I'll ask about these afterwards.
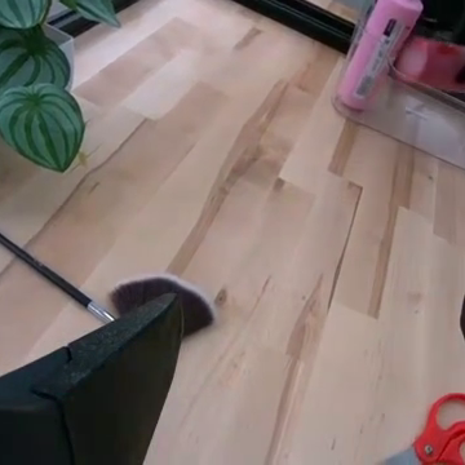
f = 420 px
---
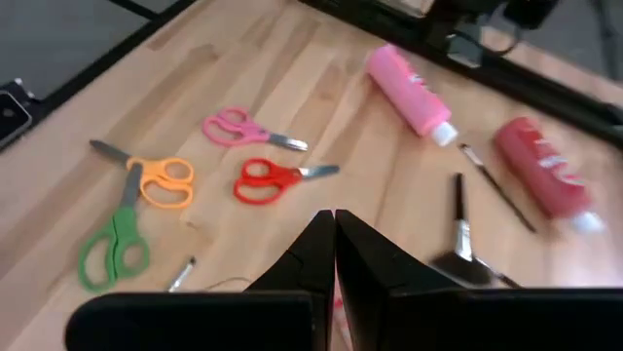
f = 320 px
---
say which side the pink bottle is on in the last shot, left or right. right
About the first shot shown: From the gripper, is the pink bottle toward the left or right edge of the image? right
